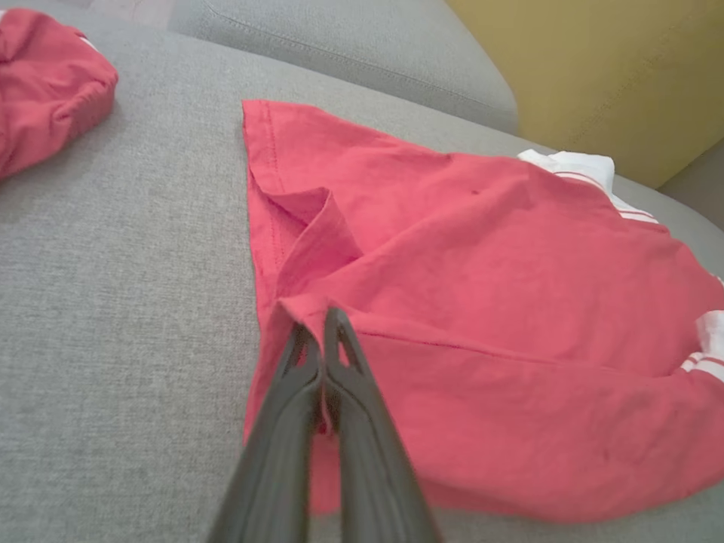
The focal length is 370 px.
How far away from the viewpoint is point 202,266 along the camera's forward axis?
16.2cm

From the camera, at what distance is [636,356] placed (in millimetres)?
249

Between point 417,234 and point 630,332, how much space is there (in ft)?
0.562

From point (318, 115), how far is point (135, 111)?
0.362ft

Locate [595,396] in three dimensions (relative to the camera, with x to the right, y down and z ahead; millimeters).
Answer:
(113, 61, 186)

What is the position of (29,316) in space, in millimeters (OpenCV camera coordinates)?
(-124, 17, 122)

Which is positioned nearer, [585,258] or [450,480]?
[450,480]

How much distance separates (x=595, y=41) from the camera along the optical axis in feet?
2.006

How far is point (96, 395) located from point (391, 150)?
222 mm

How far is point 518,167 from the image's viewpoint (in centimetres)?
30.4

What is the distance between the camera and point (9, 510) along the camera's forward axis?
0.092 metres

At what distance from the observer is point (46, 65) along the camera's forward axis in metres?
0.168

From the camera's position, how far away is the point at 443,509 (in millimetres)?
151

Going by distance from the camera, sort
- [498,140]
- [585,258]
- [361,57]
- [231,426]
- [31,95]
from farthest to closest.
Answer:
[361,57] > [498,140] > [585,258] > [31,95] > [231,426]

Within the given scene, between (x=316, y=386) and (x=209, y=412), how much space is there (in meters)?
0.079

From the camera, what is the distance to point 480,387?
15.6 cm

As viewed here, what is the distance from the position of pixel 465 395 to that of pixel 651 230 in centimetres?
32.1

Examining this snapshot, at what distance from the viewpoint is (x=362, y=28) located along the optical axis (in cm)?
52.4

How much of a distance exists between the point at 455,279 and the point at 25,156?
221mm

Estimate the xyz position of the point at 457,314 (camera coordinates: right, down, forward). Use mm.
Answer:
(51, 23, 206)

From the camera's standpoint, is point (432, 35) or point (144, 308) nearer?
point (144, 308)

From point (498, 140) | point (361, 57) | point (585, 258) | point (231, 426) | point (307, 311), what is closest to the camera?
point (307, 311)
